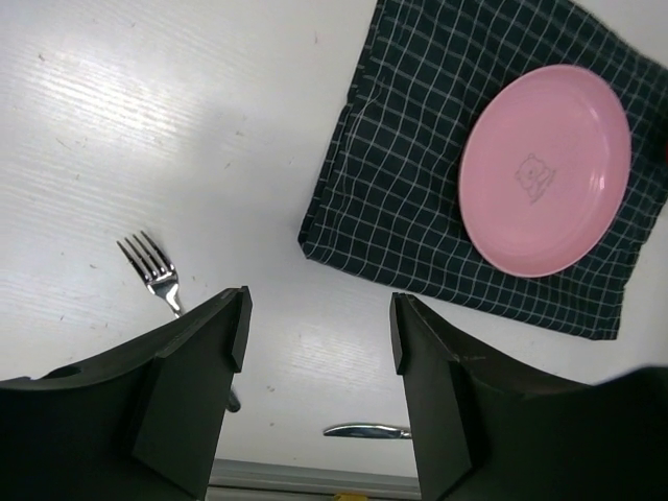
What's the approach distance from the fingertips to the knife near x=353, y=430 (centimeters)? Answer in JSON.
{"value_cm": 4.9}
what sideways move puts the gripper in line with the fork near x=149, y=261 (centimeters)? Answer in JSON. Use signs: + is right.
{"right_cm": -14.3}
The plate near x=546, y=161 closer than 30 centimetres to the fingertips? Answer in JSON.
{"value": false}
Checking alignment with the knife near x=353, y=430: does the arm go left or right? Answer in JSON.
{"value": "right"}
